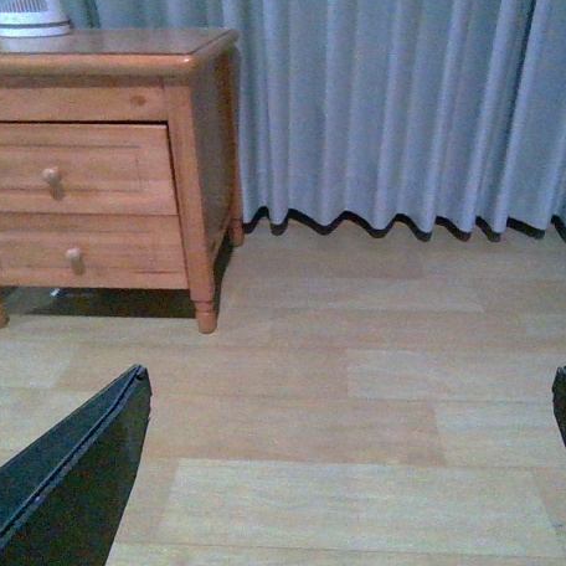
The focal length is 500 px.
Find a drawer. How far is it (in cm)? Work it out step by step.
Position in the image: (0, 168)
Edges: (48, 211), (50, 124)
Apparent size = √((50 − 48)² + (211 − 124)²) = 87 px
True size ≈ 14.1 cm
Depth = focal length × true size ÷ apparent size = 500 × 14.1 ÷ 87 = 81.0 cm
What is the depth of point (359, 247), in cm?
129.1
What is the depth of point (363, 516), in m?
0.651
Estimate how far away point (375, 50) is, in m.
1.046
